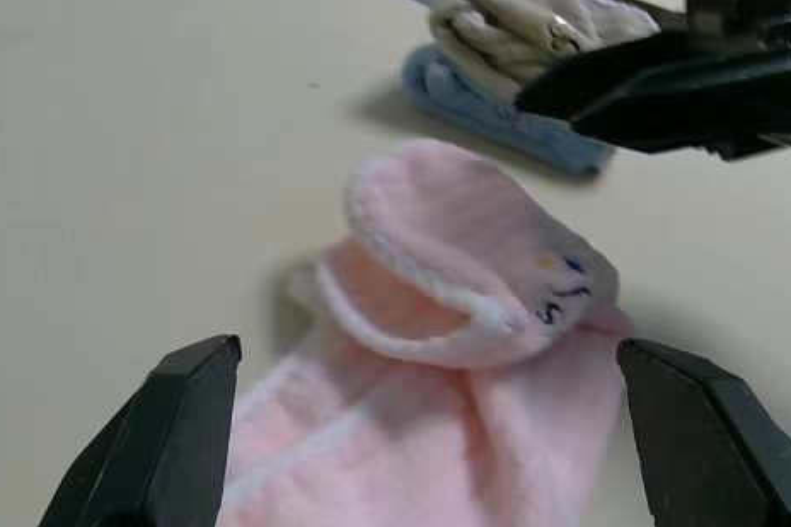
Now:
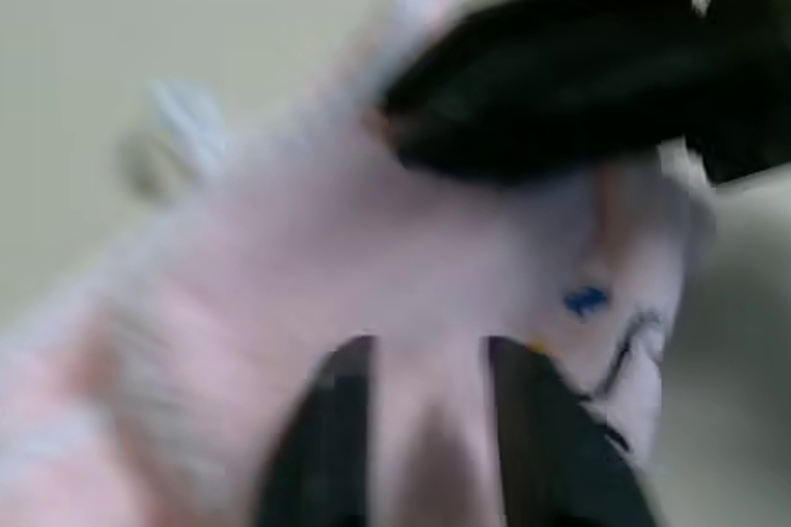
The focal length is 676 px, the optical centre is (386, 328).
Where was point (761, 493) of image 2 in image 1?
hidden
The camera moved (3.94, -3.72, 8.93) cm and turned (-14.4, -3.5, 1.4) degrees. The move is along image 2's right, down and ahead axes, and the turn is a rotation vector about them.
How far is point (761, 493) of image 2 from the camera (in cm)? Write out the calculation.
Match in image 1: hidden, so can't triangulate
Depth by eye ≈ 16.6 cm
